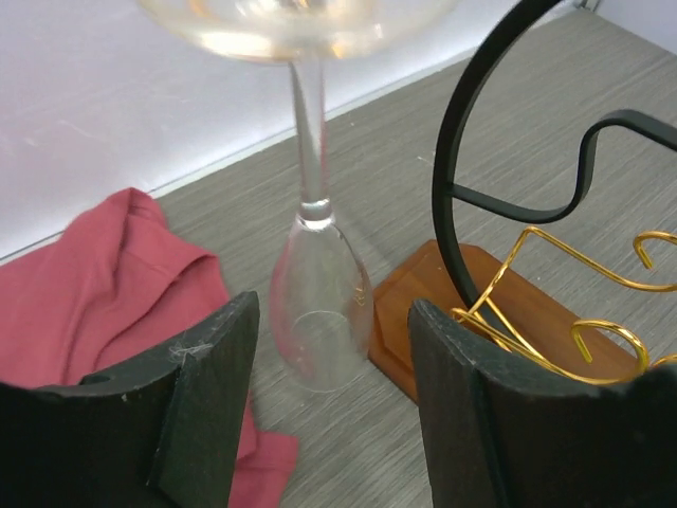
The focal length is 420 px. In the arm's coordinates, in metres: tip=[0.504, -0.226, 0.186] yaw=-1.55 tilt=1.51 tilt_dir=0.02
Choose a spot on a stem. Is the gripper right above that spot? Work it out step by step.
Stem: pixel (313, 184)
Spot straight below the gripper: (332, 422)
Gap right in the picture: about -0.006 m
Gap up in the picture: about 0.026 m
Picture right, in the arm's axes = (cos(yaw), sin(yaw)) = (cos(-1.55), sin(-1.55)) = (0.021, -1.000)
Picture up, in the arm's axes = (-sin(yaw), cos(yaw)) = (1.000, 0.021)
Move = gap right * picture right + gap up * picture up = -0.006 * (0.021, -1.000) + 0.026 * (1.000, 0.021) = (0.026, 0.007) m
Target = tip + move = (0.504, -0.226) + (0.026, 0.007) = (0.530, -0.219) m
Distance to move = sqrt(0.026^2 + 0.007^2) = 0.027 m
Lined up (within 0.02 m)? 0.027 >= 0.02, so no
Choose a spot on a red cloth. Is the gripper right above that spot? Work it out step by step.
Red cloth: pixel (97, 296)
Spot straight below the gripper: (332, 422)
Gap right in the picture: about -0.171 m
Gap up in the picture: about 0.078 m
Picture right, in the arm's axes = (cos(yaw), sin(yaw)) = (cos(-1.55), sin(-1.55)) = (0.021, -1.000)
Picture up, in the arm's axes = (-sin(yaw), cos(yaw)) = (1.000, 0.021)
Move = gap right * picture right + gap up * picture up = -0.171 * (0.021, -1.000) + 0.078 * (1.000, 0.021) = (0.074, 0.173) m
Target = tip + move = (0.504, -0.226) + (0.074, 0.173) = (0.578, -0.053) m
Distance to move = sqrt(0.074^2 + 0.173^2) = 0.188 m
Lined up (within 0.02 m)? 0.188 >= 0.02, so no
